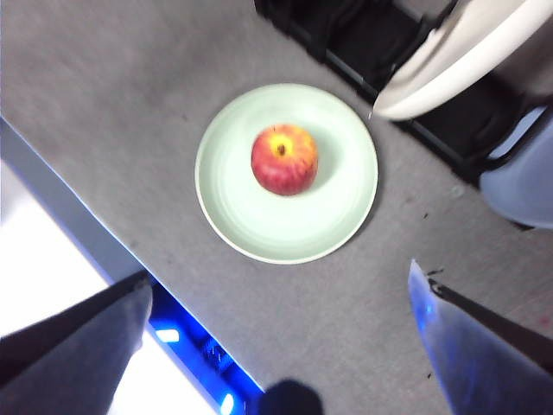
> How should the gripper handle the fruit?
Grip it gently around its sides to avoid bruising
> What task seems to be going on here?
Picking up or placing fruit
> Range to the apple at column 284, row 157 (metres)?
0.381m.
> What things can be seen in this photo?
A red and yellow apple on a pale green plate, a black rack holding dishes, and a grey surface, with parts of the gripper at the edge.
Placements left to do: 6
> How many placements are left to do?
6 placements
